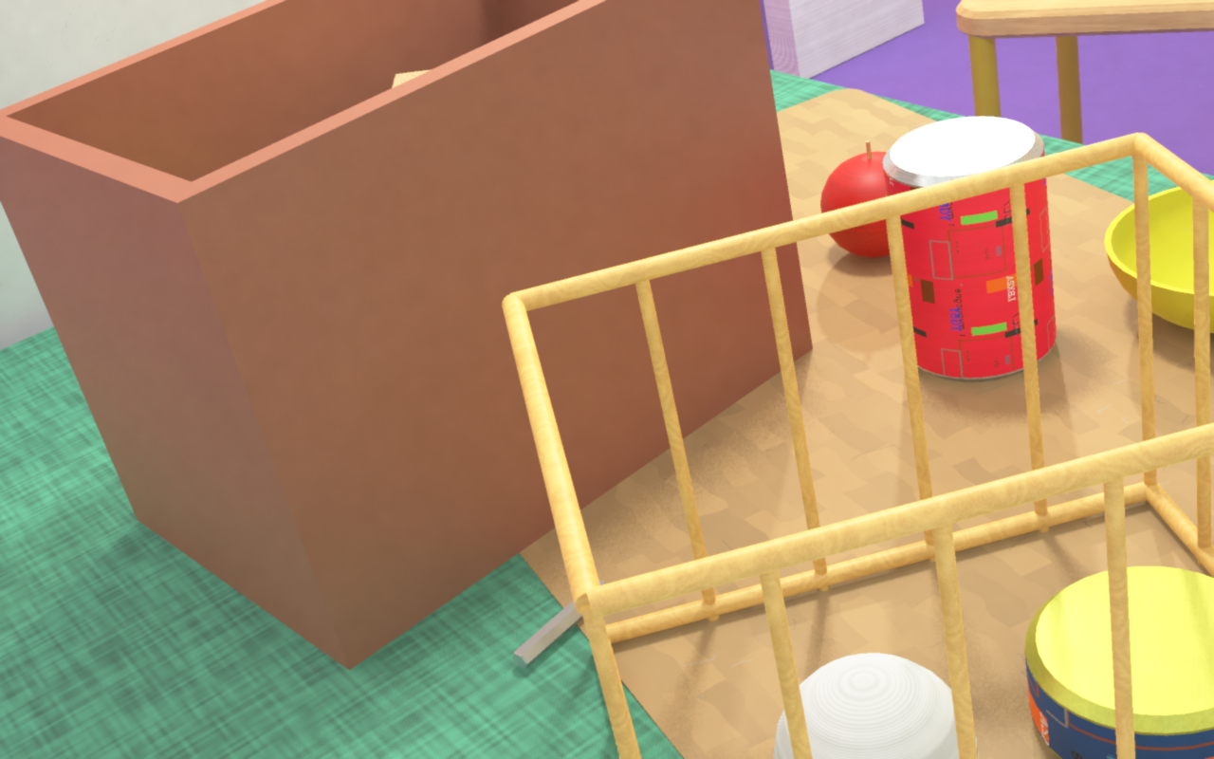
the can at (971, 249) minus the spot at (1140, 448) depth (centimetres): 30.9
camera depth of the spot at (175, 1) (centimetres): 104.8
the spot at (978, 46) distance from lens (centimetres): 166.4
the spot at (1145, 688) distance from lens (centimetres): 51.9
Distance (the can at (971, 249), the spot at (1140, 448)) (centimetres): 31.9
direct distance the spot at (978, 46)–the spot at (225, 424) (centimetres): 122.3
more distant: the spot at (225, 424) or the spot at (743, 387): spot at (743, 387)
